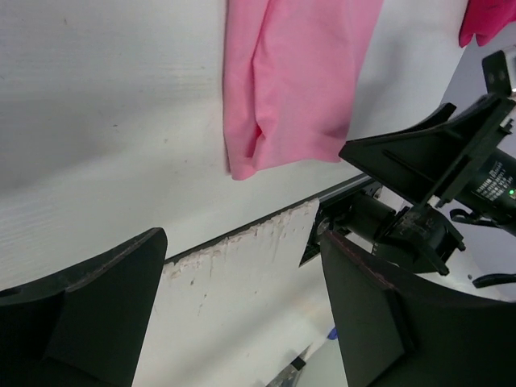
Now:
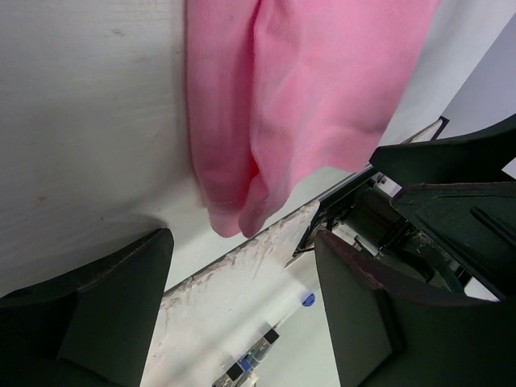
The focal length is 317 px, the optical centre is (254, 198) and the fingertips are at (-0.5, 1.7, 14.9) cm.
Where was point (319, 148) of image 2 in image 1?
[303, 143]
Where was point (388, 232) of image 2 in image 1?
[379, 227]
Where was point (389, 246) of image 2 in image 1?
[381, 237]
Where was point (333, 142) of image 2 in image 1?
[312, 139]
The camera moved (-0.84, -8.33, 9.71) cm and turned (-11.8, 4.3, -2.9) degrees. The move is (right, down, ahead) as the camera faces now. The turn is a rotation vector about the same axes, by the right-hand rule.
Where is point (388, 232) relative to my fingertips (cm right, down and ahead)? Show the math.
Same point in image 1: (379, 227)
Lens distortion: small
Corrected for the turn = (379, 227) rotated by (11.8, -4.3, 2.9) degrees = (352, 167)
Parallax in y = 167 − 232 = -65 px
Pixels from centre = 167 − 198 = -31 px
Depth = (focal length × move down − pixels from centre × move ahead) ÷ parallax = (317 × (-8.33) − (-31) × 9.71) ÷ (-65) = (-2640.61 − (-301.01)) ÷ (-65) = -2339.6 ÷ (-65) = 36.0 cm
Right of the camera = (x − centre x) × depth ÷ focal length = (388 − 254) × 36.0 ÷ 317 = 15.2 cm
Down from the camera = (y − centre y) × depth ÷ focal length = (232 − 198) × 36.0 ÷ 317 = 3.9 cm
Offset = (right, down, depth) − fingertips = (15.2, 3.9, 36.0) − (-0.5, 1.7, 14.9) = (15.7, 2.2, 21.1) cm
Between the fingers? no
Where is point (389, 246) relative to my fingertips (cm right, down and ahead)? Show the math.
Same point in image 1: (381, 237)
Lens distortion: small
Corrected for the turn = (381, 237) rotated by (11.8, -4.3, 2.9) degrees = (353, 177)
Parallax in y = 177 − 246 = -69 px
Pixels from centre = 177 − 198 = -21 px
Depth = (focal length × move down − pixels from centre × move ahead) ÷ parallax = (317 × (-8.33) − (-21) × 9.71) ÷ (-69) = (-2640.61 − (-203.91)) ÷ (-69) = -2436.7 ÷ (-69) = 35.3 cm
Right of the camera = (x − centre x) × depth ÷ focal length = (389 − 254) × 35.3 ÷ 317 = 15.0 cm
Down from the camera = (y − centre y) × depth ÷ focal length = (246 − 198) × 35.3 ÷ 317 = 5.3 cm
Offset = (right, down, depth) − fingertips = (15.0, 5.3, 35.3) − (-0.5, 1.7, 14.9) = (15.5, 3.6, 20.4) cm
Between the fingers? no
